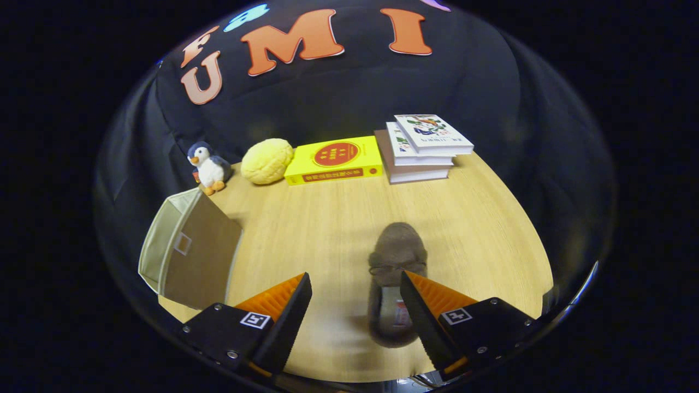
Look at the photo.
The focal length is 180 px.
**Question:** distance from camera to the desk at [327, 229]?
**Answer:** 36.2 centimeters.

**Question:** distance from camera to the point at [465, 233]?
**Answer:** 30.0 centimeters.

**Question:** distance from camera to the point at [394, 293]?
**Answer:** 18.9 centimeters.

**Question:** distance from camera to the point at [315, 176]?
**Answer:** 46.6 centimeters.

